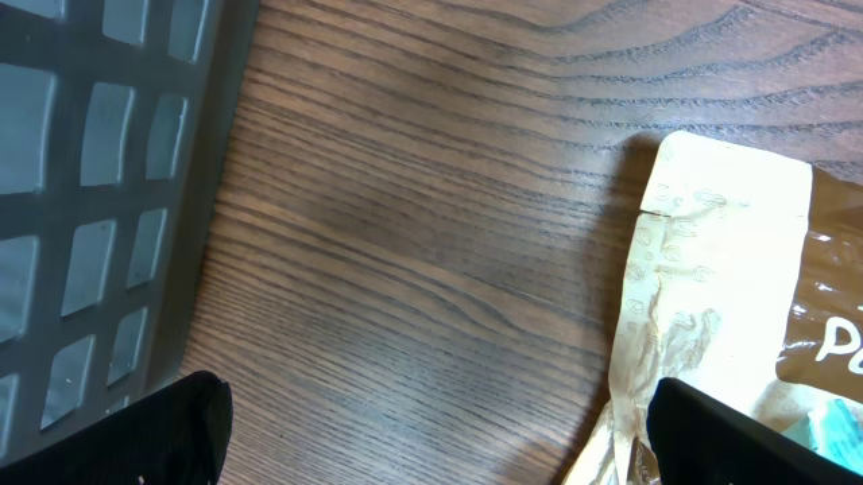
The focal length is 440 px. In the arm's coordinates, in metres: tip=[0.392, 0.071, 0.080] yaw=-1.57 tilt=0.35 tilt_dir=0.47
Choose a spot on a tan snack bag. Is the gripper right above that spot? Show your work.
Tan snack bag: at (742, 321)
Where the gripper would land: (465, 297)
Gap right in the picture ≈ 0.082 m
Gap up in the picture ≈ 0.008 m (measured parallel to the ground, though from here the point appears below the landing spot)
Picture right, in the arm's axes = (cos(yaw), sin(yaw)) = (cos(-1.57), sin(-1.57)) = (0.001, -1.000)
Picture up, in the arm's axes = (-sin(yaw), cos(yaw)) = (1.000, 0.001)
Move = gap right × picture right + gap up × picture up = 0.082 × (0.001, -1.000) + 0.008 × (1.000, 0.001) = (0.008, -0.082) m
Target = tip + move = (0.392, 0.071) + (0.008, -0.082) = (0.400, -0.011) m
Length of the move = √(0.008² + (-0.082)²) = 0.082 m
Lined up (within 0.02 m)? 0.082 ≥ 0.02, so no
